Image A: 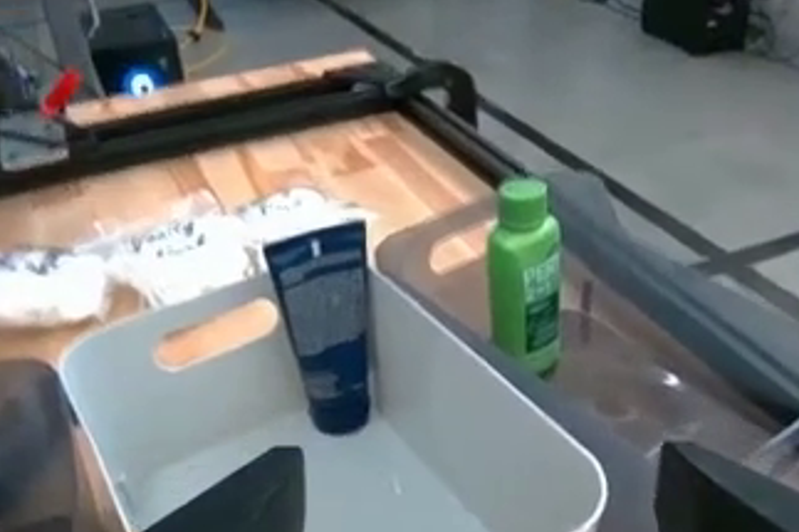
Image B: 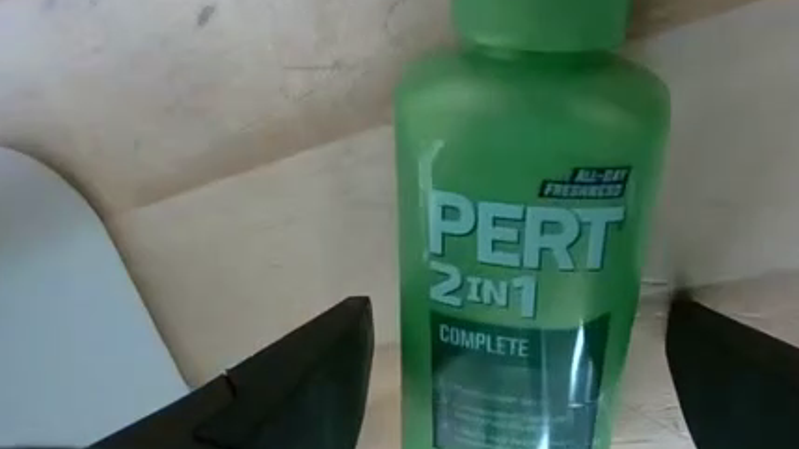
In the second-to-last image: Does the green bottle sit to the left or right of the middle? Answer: Right
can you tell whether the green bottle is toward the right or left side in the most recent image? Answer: Right
